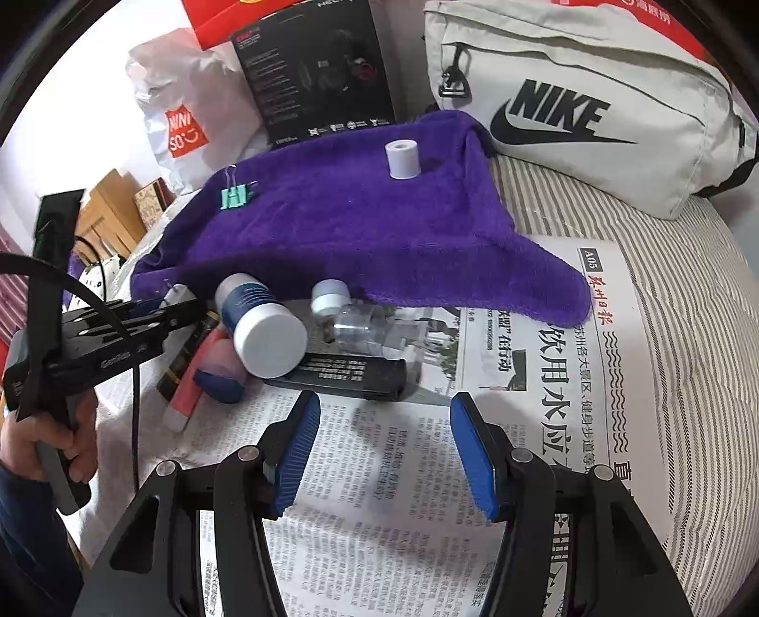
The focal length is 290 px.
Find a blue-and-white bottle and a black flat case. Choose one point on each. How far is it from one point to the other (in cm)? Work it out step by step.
Blue-and-white bottle: pixel (258, 328), depth ≈ 12.6 cm
Black flat case: pixel (341, 375), depth ≈ 14.3 cm
Gap in the image plane ≈ 4.4 cm
Depth gap = 14.3 − 12.6 = 1.7 cm
Distance = √(gap in the image plane² + depth gap²) = √(4.4² + 1.7²) = 4.7 cm
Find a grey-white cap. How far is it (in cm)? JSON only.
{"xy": [328, 297], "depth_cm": 15.9}
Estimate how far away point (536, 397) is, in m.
0.125
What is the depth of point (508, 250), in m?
0.132
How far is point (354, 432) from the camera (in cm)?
13.4
